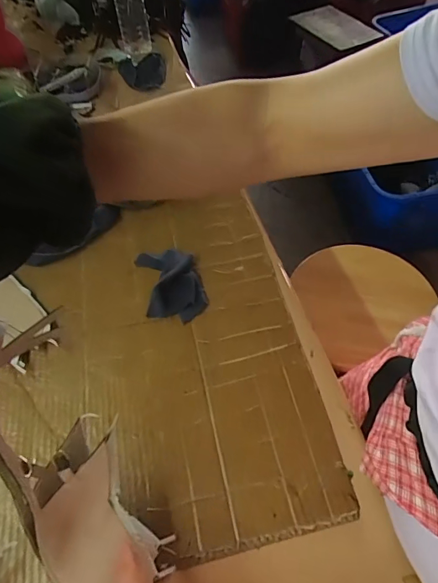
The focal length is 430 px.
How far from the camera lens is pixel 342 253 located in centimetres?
87.7

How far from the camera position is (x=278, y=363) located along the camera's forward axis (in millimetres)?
558

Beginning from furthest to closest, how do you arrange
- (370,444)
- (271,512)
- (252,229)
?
(252,229), (271,512), (370,444)

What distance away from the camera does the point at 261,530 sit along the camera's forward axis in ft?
1.499

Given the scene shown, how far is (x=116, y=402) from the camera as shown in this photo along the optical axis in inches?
21.60

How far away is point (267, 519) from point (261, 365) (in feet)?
0.568

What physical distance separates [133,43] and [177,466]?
95.8 centimetres

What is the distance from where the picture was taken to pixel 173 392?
1.807 ft

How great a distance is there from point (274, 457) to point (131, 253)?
14.78 inches

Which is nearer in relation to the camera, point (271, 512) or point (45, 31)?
point (271, 512)

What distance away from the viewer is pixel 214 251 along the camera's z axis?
0.668 m

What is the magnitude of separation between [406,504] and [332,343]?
0.427 meters

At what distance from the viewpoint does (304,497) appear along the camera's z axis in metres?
0.470

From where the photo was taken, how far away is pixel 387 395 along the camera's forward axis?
0.434 meters

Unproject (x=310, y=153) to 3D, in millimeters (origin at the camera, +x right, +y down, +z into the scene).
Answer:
(67, -100, 305)

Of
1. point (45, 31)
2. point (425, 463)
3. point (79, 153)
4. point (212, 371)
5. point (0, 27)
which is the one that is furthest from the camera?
point (45, 31)

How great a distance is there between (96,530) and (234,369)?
23.3 centimetres

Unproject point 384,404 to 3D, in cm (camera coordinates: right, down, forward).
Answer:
(16.5, 11.3, 43.1)

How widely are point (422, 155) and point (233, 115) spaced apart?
13.1cm

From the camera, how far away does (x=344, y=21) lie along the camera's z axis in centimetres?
163.4

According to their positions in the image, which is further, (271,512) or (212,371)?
(212,371)

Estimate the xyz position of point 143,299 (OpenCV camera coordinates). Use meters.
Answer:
(-0.110, 0.012, 0.625)
